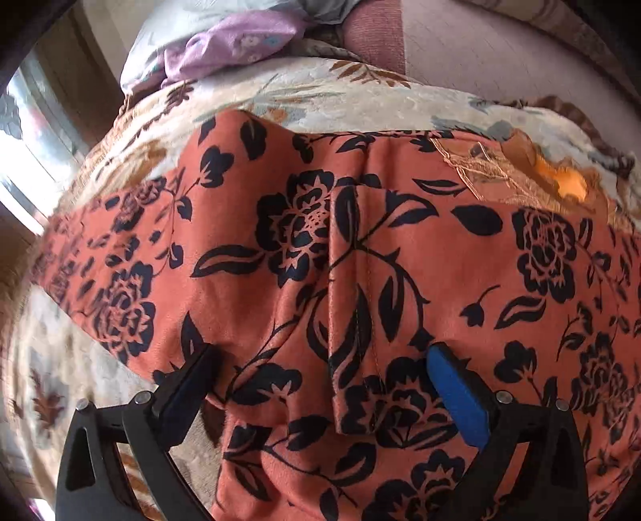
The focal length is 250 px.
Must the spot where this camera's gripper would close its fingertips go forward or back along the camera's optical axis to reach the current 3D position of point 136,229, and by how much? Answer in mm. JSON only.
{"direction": "forward", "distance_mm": 26}

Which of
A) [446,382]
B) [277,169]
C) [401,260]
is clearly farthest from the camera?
[277,169]

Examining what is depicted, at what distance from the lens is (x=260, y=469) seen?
81mm

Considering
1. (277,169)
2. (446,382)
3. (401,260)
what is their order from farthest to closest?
(277,169) → (401,260) → (446,382)

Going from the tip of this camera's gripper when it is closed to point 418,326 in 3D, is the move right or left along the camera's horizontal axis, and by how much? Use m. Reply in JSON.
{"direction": "right", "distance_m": 0.044}

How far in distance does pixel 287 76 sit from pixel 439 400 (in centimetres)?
37.1

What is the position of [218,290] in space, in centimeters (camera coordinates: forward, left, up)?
(10.4, 4.5, -0.6)

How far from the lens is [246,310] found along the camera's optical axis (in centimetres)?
10.5

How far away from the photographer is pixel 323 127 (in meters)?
0.190

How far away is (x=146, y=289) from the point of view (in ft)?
0.415

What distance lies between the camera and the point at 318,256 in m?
0.111

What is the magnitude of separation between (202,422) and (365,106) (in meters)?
0.291

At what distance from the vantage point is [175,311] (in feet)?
0.353

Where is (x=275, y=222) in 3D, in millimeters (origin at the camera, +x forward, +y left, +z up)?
(124, 23, 28)

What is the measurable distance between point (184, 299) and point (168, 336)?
0.93 inches

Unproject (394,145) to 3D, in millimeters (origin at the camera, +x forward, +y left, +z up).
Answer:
(155, -54, 95)

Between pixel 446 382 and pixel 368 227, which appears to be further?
pixel 368 227

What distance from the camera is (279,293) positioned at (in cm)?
11.1

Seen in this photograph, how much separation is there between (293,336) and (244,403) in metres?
0.036

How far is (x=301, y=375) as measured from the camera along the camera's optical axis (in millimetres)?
89

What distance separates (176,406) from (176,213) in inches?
4.09

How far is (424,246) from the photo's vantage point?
0.360ft

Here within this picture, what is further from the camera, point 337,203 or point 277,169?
point 277,169

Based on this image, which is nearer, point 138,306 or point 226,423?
point 226,423

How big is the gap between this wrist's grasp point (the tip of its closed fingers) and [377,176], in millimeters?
102

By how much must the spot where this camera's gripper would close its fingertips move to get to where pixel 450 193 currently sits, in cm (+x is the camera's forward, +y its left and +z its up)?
(0.4, -8.3, 8.7)

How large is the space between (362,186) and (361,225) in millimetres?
23
